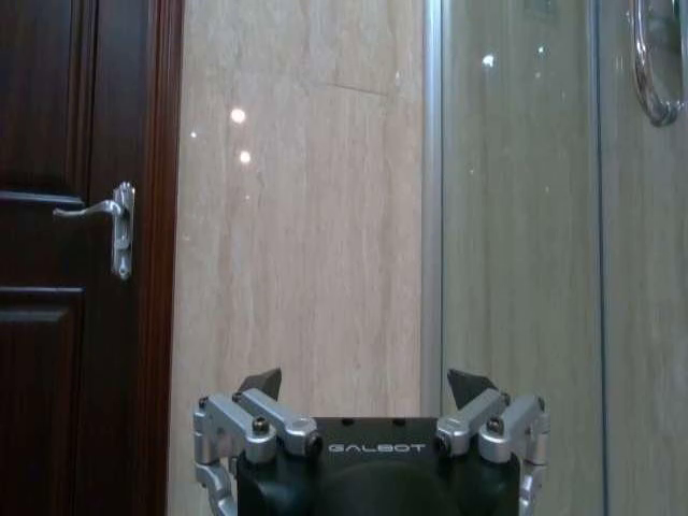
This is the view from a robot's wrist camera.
How far is the tile located at <238, 114> from where the picture was taken?
27.9 inches
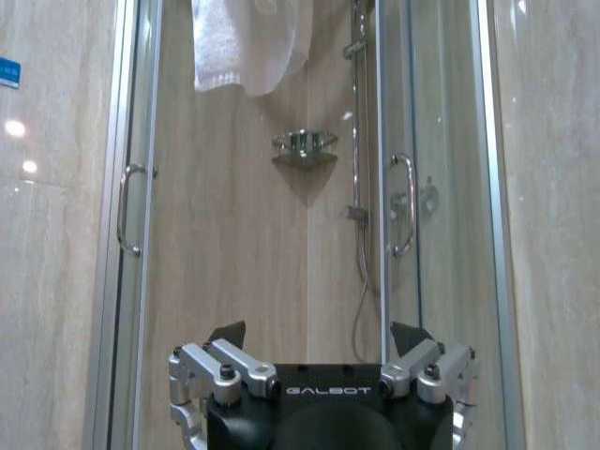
How far is pixel <568, 243> from where the picture was taken?
29.5 inches
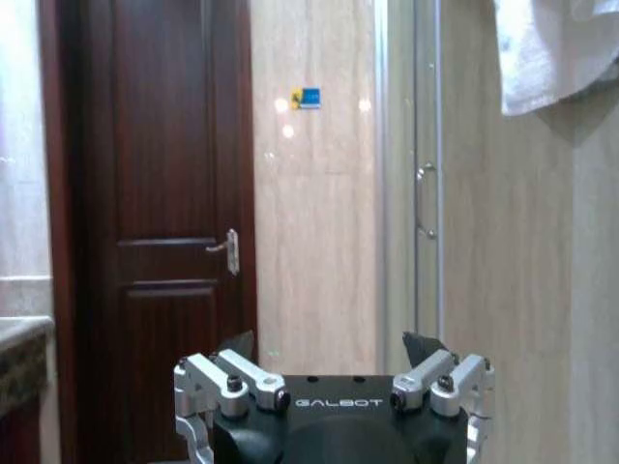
How far is pixel <225, 42> from where the picture was taken?
55.5 inches
